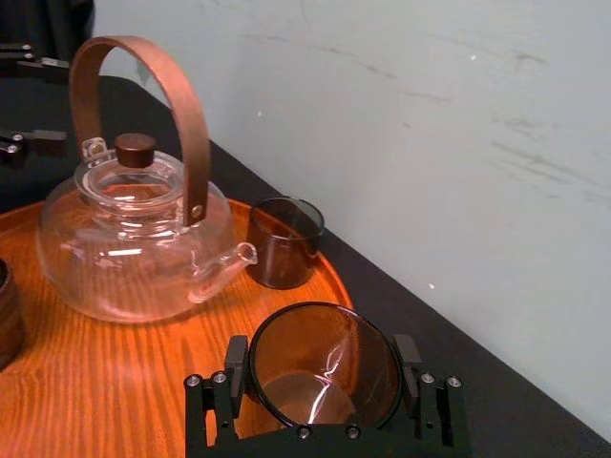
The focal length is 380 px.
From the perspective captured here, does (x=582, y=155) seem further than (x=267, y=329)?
Yes

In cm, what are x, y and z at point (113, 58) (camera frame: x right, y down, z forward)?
(-39.9, -36.2, 76.4)

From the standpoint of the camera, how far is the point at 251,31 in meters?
0.452

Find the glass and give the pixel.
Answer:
[325,354]

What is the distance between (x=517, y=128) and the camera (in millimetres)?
267

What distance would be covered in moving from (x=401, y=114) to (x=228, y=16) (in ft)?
0.954

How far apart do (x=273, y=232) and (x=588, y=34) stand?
0.870 ft

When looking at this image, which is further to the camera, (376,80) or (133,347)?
(376,80)

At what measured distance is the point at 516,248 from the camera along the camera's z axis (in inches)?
11.44

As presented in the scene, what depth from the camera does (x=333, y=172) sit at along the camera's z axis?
414 millimetres

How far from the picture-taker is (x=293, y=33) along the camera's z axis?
40.3 centimetres

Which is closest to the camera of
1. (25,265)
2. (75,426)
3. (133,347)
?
(75,426)

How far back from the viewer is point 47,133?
10.25 inches

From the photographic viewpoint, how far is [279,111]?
1.487ft

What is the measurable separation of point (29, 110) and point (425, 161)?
562mm

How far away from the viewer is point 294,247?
0.313 meters

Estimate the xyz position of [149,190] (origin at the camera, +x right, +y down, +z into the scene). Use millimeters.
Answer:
(-111, -31, 263)

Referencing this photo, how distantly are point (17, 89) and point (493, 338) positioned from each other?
751 millimetres
